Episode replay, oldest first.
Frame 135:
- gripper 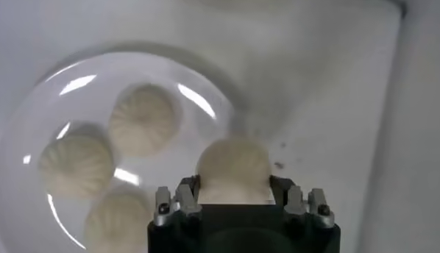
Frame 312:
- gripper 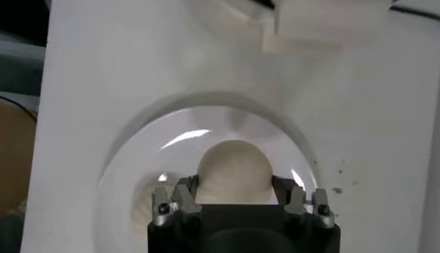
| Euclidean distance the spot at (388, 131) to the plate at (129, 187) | 40 centimetres |
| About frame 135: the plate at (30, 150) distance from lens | 32 centimetres |
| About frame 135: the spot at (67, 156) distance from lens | 33 centimetres |
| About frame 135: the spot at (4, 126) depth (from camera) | 32 centimetres |
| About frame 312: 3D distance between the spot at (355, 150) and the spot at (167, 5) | 36 centimetres |
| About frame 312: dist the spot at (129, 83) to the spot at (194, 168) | 15 centimetres |
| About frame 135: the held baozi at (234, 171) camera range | 22 centimetres |
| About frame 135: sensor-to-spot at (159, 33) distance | 35 centimetres |
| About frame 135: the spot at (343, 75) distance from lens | 40 centimetres |
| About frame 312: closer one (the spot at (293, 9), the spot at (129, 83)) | the spot at (293, 9) |
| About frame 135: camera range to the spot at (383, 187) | 36 centimetres |
